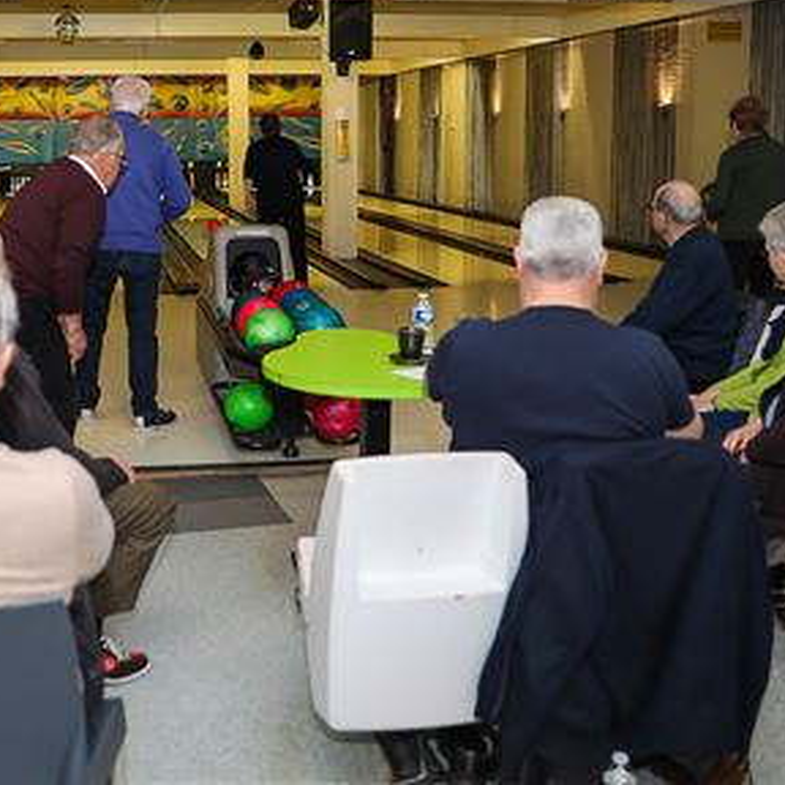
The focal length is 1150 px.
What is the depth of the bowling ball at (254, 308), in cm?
459.4
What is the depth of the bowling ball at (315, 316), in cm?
452.7
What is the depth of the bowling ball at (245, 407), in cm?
439.8
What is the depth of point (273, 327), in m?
4.37
